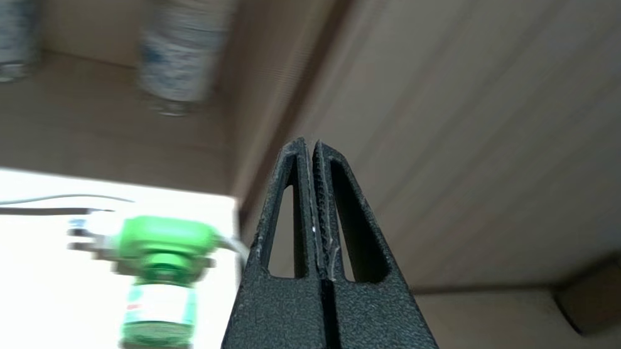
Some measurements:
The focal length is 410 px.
1. How much distance separates the camera from the surface at 194,206?
13.4 in
2. What's nearer the camera in this picture, the surface at 120,12 or the surface at 47,339?
the surface at 47,339
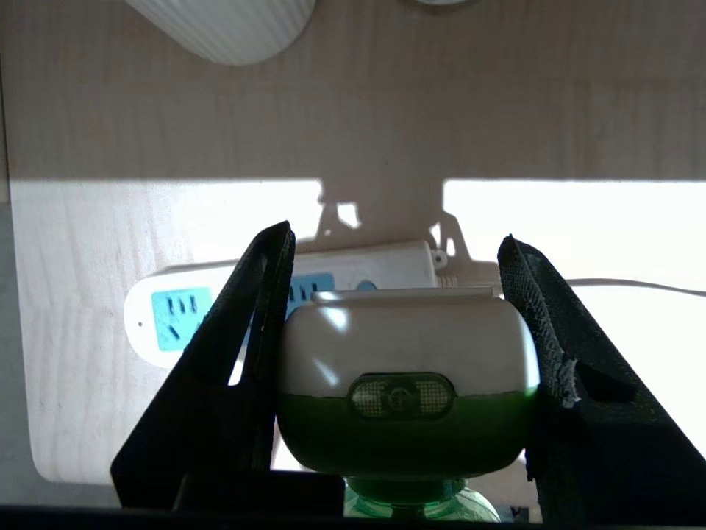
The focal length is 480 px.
3. How much distance separates the camera from the surface at 182,383?
3.0 in
4. What's nearer the camera in this picture, the surface at 165,461 or the surface at 600,228?
the surface at 165,461
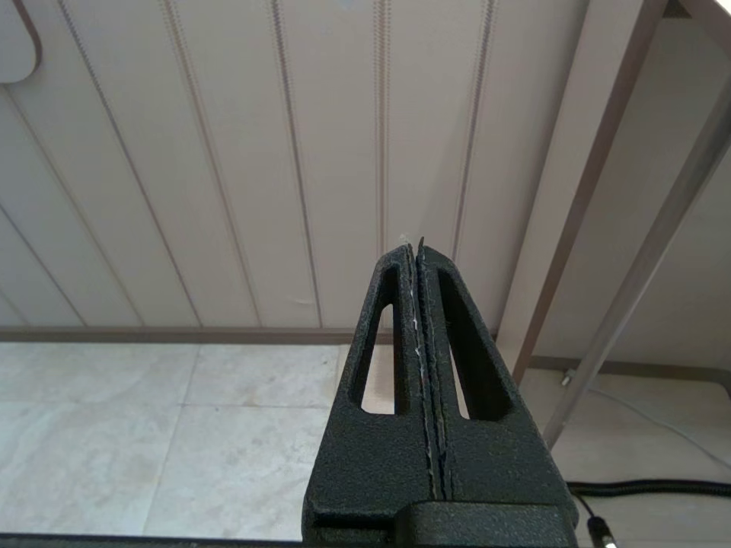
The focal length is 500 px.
5. How much distance separates the camera from the surface at 156,278?
37.2 in
6. What's nearer the camera in this picture, the surface at 39,310 or the surface at 493,61?
the surface at 493,61
